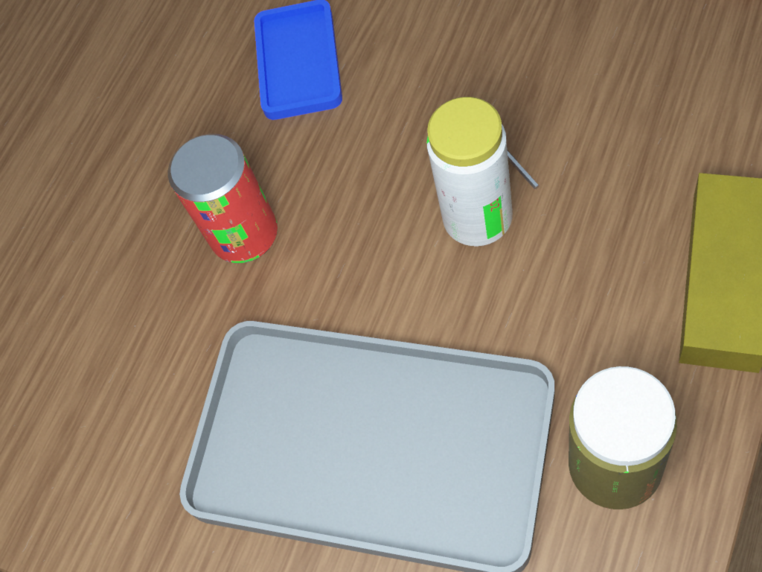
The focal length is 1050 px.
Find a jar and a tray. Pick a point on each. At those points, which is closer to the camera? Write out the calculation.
Jar: at (620, 436), depth ≈ 70.6 cm
Tray: at (373, 446), depth ≈ 86.6 cm
Compare the depths: 70.6 < 86.6
Closer to the camera: jar
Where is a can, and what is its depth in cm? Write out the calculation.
Position in the image: (223, 197)
Edges: (190, 216), (257, 181)
Size in pixels = √((257 - 190)² + (216 - 181)²) = 76 px
Real size ≈ 6.4 cm
Distance = focal length · real size / size in pixels = 1050 · 6.4 / 76 = 88.4 cm
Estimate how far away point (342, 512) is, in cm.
84.6
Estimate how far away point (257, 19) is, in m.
1.07
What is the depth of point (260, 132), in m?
1.02
